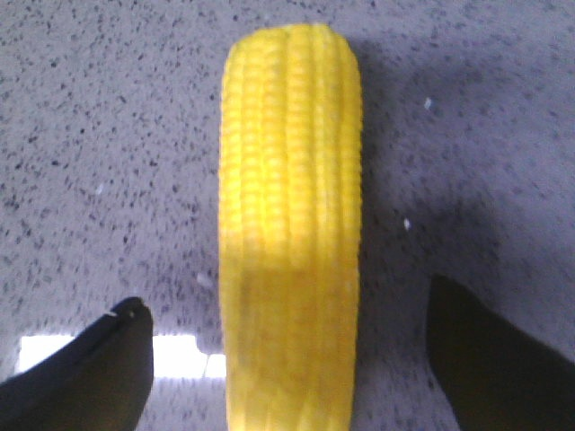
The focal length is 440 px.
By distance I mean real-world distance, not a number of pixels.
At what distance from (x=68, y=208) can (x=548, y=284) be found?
0.652ft

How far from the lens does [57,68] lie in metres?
0.190

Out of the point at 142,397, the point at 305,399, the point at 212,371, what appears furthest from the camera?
the point at 212,371

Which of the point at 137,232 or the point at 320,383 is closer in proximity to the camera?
the point at 320,383

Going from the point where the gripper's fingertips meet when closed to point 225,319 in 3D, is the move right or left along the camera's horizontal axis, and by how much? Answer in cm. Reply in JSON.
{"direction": "left", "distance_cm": 2.2}

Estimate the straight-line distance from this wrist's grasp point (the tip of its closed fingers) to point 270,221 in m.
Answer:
0.036

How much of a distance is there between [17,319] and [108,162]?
7.3 cm

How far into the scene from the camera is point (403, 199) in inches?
7.26

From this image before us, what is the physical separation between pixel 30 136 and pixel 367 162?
0.142 metres

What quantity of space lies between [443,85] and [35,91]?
17.3cm

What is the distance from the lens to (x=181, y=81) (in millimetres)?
189

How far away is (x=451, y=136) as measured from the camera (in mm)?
187

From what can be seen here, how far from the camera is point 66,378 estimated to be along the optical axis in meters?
0.077

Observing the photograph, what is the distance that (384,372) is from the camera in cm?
17.9

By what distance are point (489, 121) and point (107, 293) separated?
0.173 m

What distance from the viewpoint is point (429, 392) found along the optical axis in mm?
178

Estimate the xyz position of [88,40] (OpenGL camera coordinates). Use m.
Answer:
(-0.084, 0.070, -0.191)

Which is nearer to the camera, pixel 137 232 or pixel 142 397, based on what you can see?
pixel 142 397

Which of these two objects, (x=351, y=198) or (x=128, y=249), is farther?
(x=128, y=249)

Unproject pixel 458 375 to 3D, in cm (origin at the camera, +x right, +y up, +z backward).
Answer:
(3.9, -3.8, -10.0)

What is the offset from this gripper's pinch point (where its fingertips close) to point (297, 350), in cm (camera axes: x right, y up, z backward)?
(0.1, -1.3, -2.0)

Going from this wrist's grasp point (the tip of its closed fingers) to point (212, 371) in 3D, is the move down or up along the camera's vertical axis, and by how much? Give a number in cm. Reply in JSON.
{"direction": "down", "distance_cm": 3.5}

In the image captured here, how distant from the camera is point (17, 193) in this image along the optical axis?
0.609 ft

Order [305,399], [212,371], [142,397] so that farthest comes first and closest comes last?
1. [212,371]
2. [305,399]
3. [142,397]

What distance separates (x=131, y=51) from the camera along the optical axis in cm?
19.1

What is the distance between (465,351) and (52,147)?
173 millimetres

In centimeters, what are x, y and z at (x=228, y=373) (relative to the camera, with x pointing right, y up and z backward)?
(-1.8, -5.5, -14.4)
